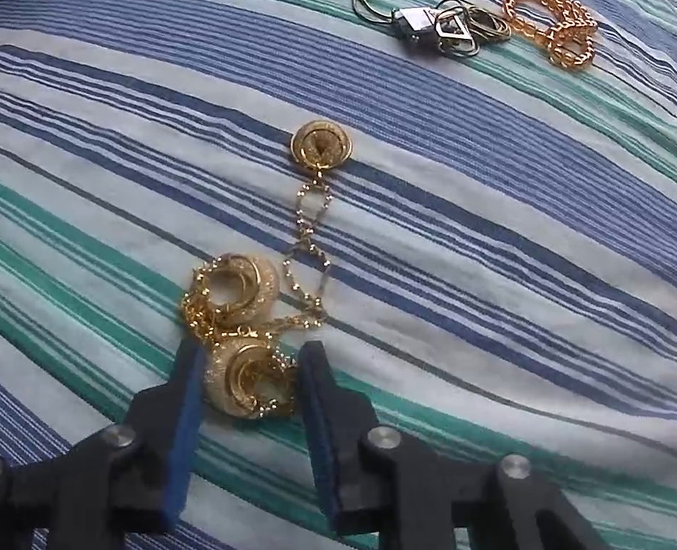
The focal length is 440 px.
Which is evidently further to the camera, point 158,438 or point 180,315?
point 180,315

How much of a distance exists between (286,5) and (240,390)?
188 millimetres

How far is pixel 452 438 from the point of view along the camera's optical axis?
127 mm

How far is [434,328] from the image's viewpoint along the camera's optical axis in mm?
141

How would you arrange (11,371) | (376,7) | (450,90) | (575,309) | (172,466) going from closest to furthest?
(172,466), (11,371), (575,309), (450,90), (376,7)

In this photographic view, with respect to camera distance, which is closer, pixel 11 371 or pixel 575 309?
pixel 11 371

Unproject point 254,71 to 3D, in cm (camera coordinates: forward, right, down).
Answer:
(17.6, -3.4, -8.9)

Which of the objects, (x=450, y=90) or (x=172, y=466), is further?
(x=450, y=90)

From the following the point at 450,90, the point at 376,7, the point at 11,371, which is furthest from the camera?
the point at 376,7

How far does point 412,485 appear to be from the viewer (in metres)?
0.072

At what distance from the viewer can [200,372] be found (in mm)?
107

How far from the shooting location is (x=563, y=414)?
5.26 inches

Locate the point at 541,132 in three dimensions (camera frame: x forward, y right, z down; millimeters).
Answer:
(181, 96, -62)

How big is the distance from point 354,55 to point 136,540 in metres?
0.209

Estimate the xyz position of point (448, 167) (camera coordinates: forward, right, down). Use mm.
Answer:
(166, 44, -41)

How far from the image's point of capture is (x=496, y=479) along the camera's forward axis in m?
0.075

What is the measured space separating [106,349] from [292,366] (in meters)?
0.060

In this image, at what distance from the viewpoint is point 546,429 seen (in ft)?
0.428

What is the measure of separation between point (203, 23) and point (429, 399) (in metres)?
0.196

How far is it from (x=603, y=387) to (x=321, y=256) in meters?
0.116

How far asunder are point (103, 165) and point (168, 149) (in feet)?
0.090

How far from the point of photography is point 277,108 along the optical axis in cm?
16.9

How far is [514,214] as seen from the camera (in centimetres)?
16.1
